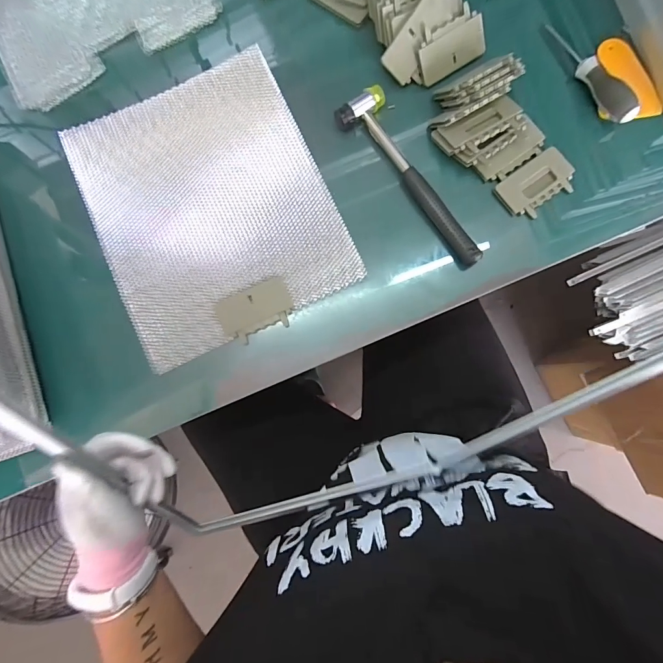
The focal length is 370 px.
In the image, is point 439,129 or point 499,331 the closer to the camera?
point 439,129

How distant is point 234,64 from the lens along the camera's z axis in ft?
1.551

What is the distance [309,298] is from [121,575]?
12.54 inches

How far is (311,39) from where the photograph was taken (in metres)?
0.542

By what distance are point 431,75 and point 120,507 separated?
1.848ft

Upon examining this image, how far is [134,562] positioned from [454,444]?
330 millimetres

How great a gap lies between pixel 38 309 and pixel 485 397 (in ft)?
1.979

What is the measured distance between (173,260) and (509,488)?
41.8cm

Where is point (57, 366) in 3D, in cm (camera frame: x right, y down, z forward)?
(-34.9, 4.5, 47.3)

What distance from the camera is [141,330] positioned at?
17.03 inches

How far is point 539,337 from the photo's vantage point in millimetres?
1095

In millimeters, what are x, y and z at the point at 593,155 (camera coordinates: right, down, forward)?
(383, -258, 544)

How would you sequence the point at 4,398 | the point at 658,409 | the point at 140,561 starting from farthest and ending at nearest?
the point at 658,409
the point at 4,398
the point at 140,561

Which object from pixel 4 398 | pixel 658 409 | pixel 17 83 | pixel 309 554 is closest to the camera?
pixel 309 554

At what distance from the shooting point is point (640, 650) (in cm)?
17.5

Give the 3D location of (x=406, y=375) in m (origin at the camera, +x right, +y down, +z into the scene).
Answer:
(0.118, 0.069, 0.585)

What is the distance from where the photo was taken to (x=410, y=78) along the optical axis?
1.487 ft

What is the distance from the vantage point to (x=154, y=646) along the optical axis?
0.335 m

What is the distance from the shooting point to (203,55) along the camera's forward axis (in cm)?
97.8

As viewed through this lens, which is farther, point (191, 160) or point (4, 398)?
point (191, 160)

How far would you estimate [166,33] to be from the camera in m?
0.475

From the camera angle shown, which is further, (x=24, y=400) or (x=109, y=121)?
(x=109, y=121)

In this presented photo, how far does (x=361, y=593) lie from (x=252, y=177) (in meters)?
0.437
